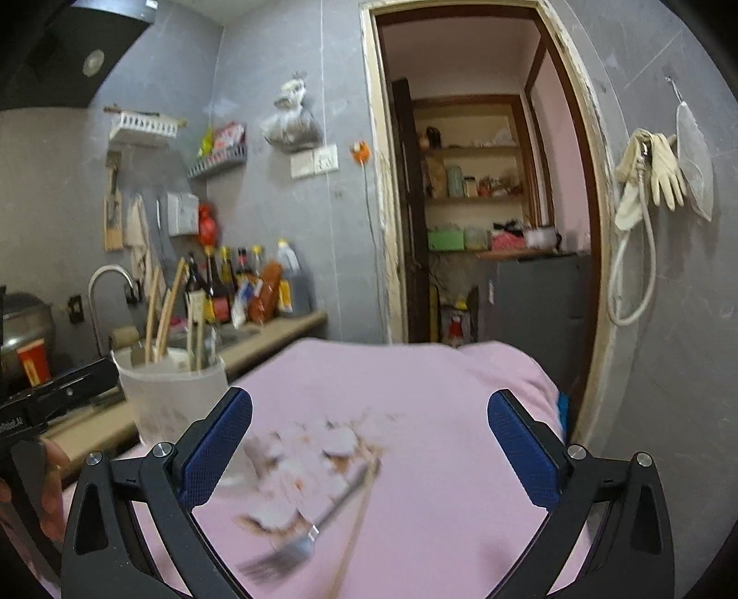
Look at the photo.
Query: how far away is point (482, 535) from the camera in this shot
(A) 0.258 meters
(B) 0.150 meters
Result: B
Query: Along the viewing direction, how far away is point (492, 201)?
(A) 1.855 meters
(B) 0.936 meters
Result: A
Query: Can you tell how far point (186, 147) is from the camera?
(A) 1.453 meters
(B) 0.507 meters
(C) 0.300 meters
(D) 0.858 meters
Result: D
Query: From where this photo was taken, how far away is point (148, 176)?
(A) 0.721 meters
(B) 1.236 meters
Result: A
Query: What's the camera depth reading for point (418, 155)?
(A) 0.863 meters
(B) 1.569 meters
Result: B
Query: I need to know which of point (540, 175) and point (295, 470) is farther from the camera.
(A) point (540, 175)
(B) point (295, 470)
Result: A
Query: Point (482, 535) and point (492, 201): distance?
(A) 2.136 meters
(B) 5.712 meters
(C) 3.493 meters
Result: A
